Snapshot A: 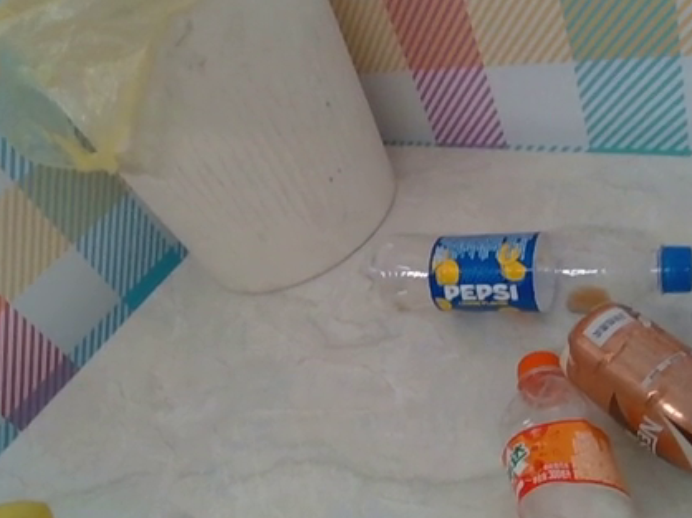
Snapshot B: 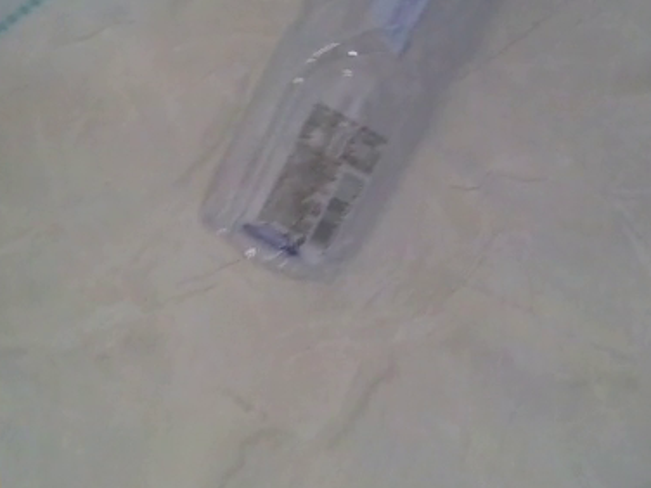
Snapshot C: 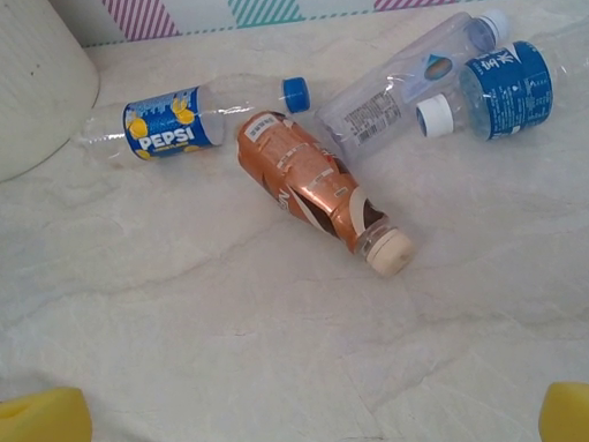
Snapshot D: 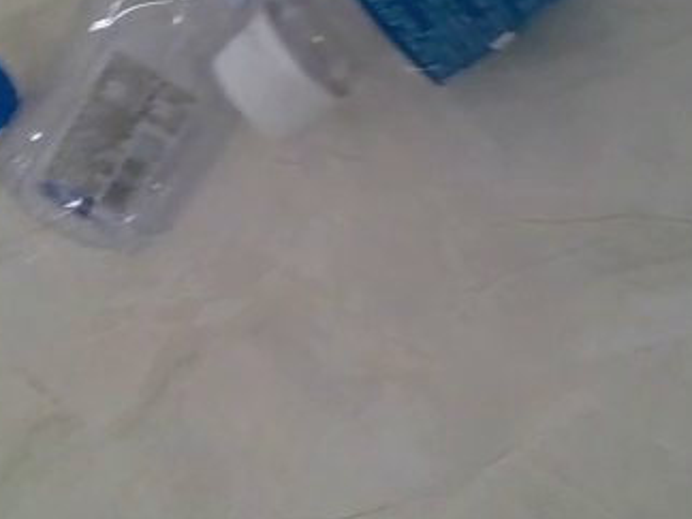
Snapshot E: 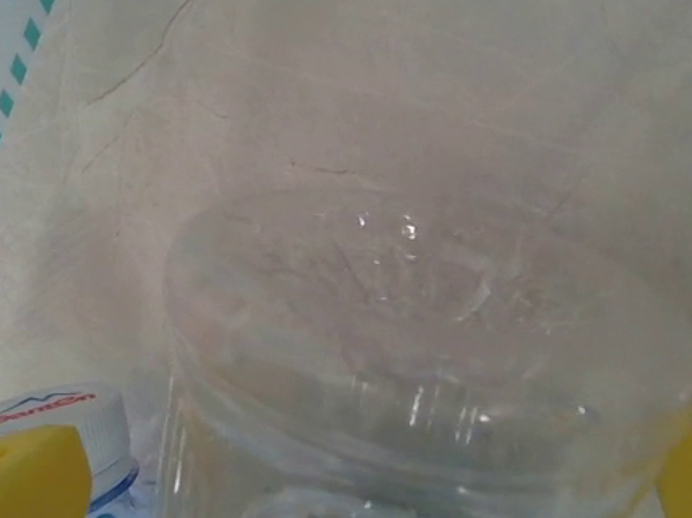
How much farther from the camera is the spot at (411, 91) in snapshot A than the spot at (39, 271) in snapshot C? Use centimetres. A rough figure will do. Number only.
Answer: 24
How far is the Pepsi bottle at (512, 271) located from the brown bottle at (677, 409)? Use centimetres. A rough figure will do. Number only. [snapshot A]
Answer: 15
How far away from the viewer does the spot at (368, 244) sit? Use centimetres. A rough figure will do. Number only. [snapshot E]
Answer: 12
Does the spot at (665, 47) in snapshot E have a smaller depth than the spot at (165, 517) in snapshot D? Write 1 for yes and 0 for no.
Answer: 1
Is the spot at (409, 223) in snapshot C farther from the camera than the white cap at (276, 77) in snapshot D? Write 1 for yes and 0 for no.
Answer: 1
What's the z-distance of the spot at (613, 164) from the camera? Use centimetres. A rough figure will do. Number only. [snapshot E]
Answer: 10
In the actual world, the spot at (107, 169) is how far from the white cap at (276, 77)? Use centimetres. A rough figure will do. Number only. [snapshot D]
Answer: 6
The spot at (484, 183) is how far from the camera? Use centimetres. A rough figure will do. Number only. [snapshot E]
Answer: 11
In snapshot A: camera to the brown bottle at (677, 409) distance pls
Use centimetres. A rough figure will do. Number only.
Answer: 32
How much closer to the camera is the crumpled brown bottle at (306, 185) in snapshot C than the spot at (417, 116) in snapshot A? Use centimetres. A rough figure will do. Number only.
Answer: 37
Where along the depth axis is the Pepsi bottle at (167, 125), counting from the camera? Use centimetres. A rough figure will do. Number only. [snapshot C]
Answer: 42
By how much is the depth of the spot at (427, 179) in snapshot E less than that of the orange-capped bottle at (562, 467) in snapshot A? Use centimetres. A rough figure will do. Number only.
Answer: 20
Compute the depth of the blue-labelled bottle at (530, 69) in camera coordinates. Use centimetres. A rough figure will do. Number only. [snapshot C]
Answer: 32
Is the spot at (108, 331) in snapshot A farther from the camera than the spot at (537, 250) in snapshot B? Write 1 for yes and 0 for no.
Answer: 1
